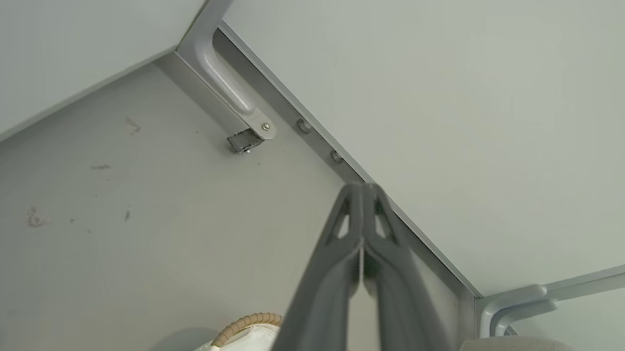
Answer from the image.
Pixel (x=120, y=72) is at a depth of 47 cm.
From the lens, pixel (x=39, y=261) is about 41 cm away.
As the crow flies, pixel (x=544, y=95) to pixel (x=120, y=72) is 63 cm.
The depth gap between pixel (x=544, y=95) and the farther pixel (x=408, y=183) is 21 cm.
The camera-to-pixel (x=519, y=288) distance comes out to 81 cm.
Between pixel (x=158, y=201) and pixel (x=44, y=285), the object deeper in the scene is pixel (x=158, y=201).
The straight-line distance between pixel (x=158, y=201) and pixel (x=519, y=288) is 84 cm.
